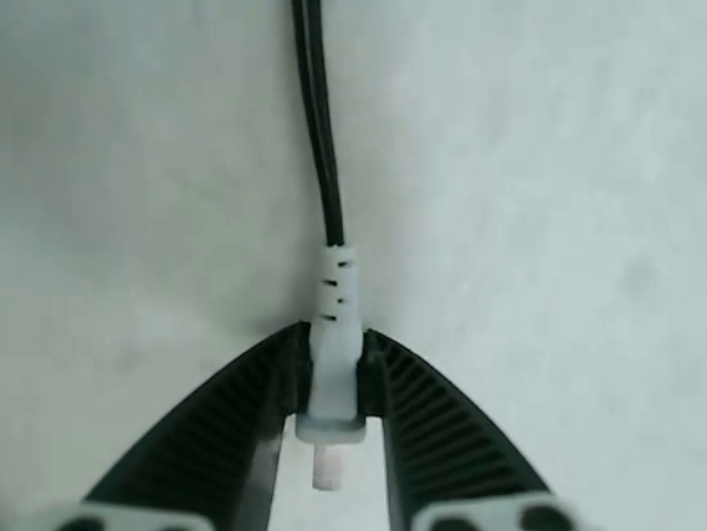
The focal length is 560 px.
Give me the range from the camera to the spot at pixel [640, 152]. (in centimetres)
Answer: 11.2 cm
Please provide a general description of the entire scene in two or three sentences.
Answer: Two black, ribbed gripper fingers hold a white cable connector with its tip pointing towards the bottom of the photo. A black cord runs from the connector up to the top edge. The background is a plain, pale surface with faint mottling.
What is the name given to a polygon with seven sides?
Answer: A heptagon
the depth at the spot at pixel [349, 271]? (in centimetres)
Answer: 11.7 cm
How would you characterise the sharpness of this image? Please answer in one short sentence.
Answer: The image is somewhat soft and lacks fine detail.
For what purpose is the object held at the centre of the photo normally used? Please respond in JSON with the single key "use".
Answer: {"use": "connecting a cable to a device or another cable"}
